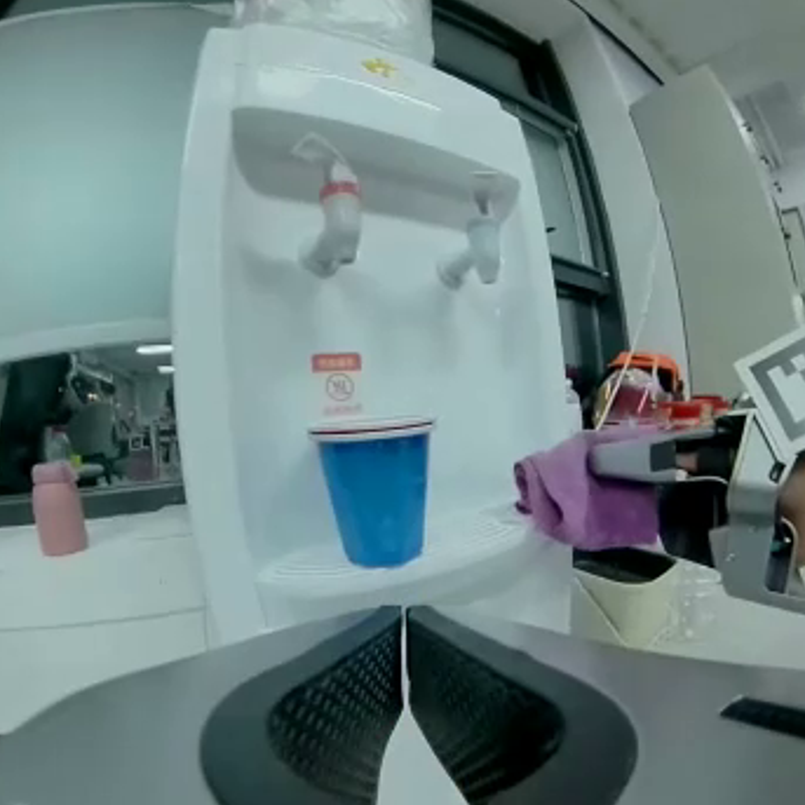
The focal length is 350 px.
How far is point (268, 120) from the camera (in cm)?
17.5
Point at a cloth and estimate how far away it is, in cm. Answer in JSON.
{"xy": [583, 491], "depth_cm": 25.7}
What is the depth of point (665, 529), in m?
0.226
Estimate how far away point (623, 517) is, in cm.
23.6
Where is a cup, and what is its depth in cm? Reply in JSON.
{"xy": [374, 496], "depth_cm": 17.9}
